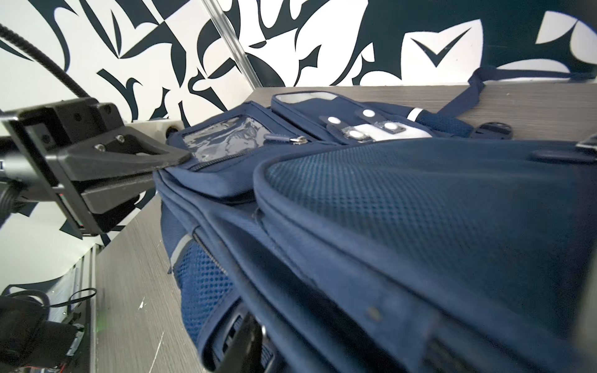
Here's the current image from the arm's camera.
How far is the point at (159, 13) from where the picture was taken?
Seen from the camera, the point at (159, 13) lies at a depth of 22.9in.

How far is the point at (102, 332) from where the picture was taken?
Seen from the camera, the point at (102, 332) lies at a depth of 15.7in.

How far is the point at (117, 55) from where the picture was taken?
Seen from the camera, the point at (117, 55) lies at a depth of 21.9in.

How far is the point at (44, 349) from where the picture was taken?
Seen from the camera, the point at (44, 349) lies at a depth of 14.0in.

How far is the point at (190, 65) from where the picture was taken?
Seen from the camera, the point at (190, 65) lies at a depth of 26.2in.

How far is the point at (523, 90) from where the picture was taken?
Seen from the camera, the point at (523, 90) lies at a depth of 11.4in.

